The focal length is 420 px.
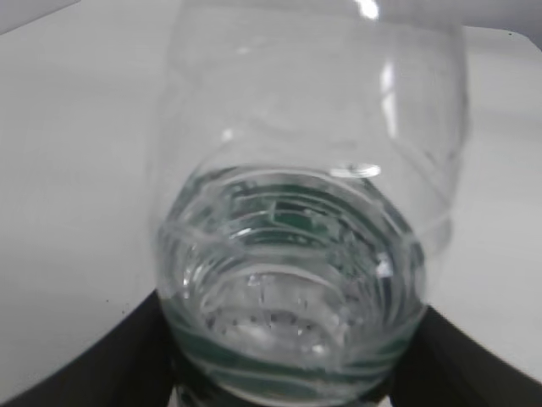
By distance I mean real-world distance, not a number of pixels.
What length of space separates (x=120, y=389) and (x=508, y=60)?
0.524 m

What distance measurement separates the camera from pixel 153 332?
9.3 cm

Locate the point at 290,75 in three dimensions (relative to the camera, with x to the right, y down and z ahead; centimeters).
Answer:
(1.9, -11.3, 41.2)

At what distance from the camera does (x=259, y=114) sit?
0.362 metres

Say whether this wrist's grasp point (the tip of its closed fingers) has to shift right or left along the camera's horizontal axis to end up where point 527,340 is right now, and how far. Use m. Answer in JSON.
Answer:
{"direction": "right", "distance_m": 0.119}

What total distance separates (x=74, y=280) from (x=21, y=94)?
21.1cm

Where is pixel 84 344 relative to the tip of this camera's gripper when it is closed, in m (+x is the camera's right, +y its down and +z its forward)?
(-0.088, 0.036, 0.073)

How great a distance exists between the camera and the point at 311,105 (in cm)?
37.8

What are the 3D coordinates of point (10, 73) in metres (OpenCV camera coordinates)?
(-0.235, -0.105, 0.380)

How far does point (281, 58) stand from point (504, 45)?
285 millimetres

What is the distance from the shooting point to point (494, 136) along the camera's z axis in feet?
1.135

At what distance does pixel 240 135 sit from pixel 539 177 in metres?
0.225

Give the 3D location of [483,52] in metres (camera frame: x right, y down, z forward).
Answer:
(0.245, -0.158, 0.486)

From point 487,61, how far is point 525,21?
135 mm

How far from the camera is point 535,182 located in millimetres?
299

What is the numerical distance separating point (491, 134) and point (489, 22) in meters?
0.283

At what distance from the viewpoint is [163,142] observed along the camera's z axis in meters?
0.324

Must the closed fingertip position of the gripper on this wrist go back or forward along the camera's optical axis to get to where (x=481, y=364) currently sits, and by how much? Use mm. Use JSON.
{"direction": "back", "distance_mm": 42}

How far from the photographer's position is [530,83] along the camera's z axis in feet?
1.398

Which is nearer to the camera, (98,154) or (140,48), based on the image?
(98,154)

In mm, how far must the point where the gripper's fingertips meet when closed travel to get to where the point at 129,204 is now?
179

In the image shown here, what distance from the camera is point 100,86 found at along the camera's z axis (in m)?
0.374

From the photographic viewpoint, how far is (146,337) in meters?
0.090

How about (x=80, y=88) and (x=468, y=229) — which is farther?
(x=80, y=88)

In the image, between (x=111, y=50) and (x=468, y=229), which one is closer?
(x=468, y=229)
